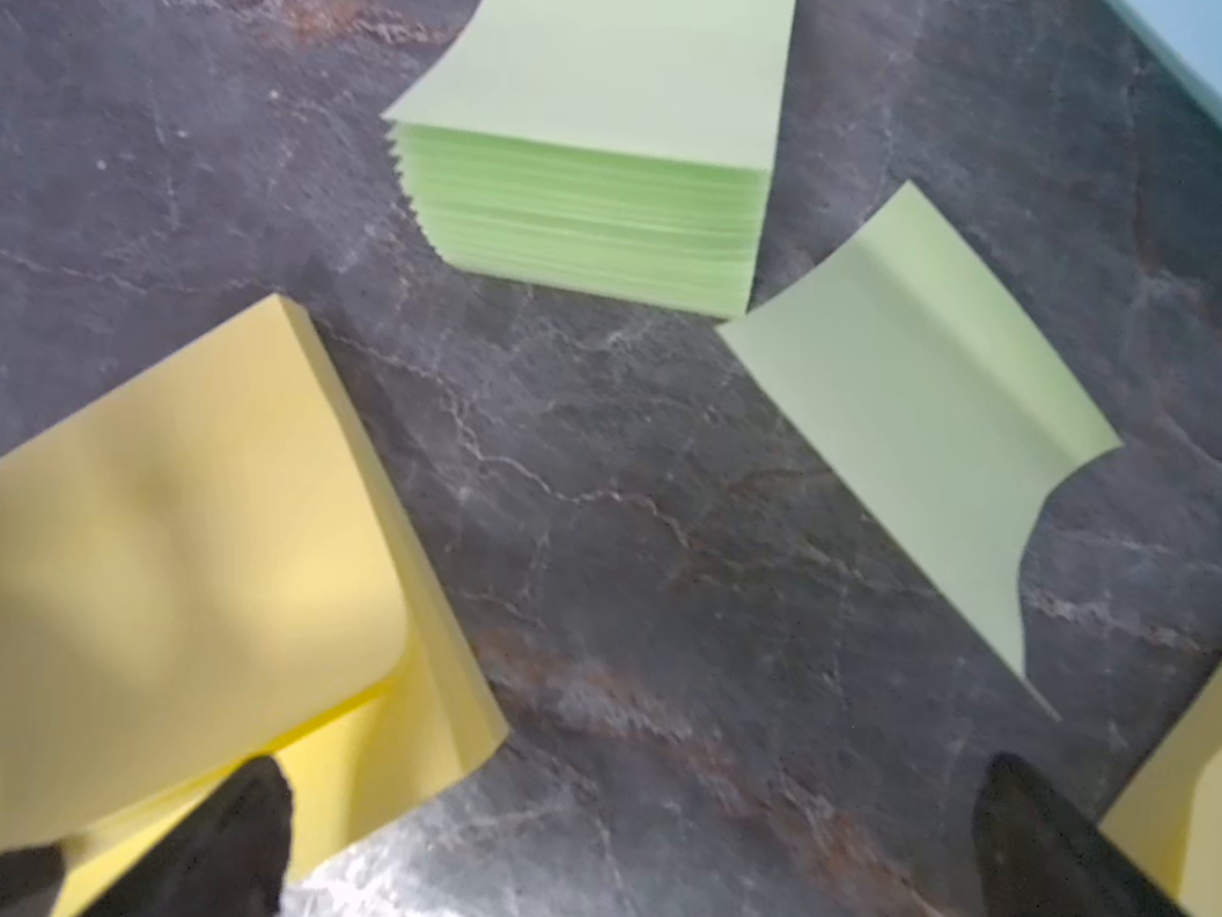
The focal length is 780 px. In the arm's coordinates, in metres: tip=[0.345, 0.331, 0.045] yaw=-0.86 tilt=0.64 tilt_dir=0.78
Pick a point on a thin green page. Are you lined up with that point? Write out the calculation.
Thin green page: at (900, 358)
Spot straight below the gripper: (639, 736)
Error right in the image: about 0.044 m
Error up in the image: about 0.057 m
Image right, in the arm's axes = (cos(yaw), sin(yaw)) = (cos(-0.86), sin(-0.86)) = (0.652, -0.758)
Image up, in the arm's axes = (-sin(yaw), cos(yaw)) = (0.758, 0.652)
Move = error right * image right + error up * image up = 0.044 * (0.652, -0.758) + 0.057 * (0.758, 0.652) = (0.072, 0.004) m
Target = tip + move = (0.345, 0.331) + (0.072, 0.004) = (0.417, 0.335) m
Length of the move = sqrt(0.072^2 + 0.004^2) = 0.072 m
Lined up (within 0.02 m)? 0.072 >= 0.02, so no
